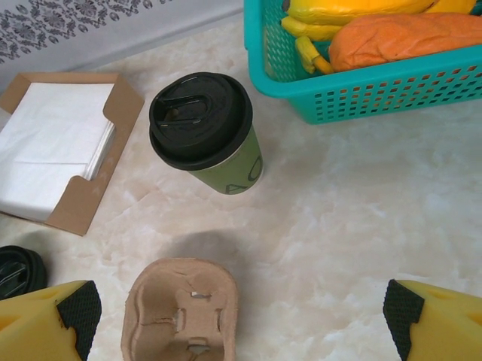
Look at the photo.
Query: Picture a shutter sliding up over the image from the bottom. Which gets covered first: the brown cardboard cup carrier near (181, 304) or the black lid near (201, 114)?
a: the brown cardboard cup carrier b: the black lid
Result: a: the brown cardboard cup carrier
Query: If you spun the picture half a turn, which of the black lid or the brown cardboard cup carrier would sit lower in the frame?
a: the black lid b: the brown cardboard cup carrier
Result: a: the black lid
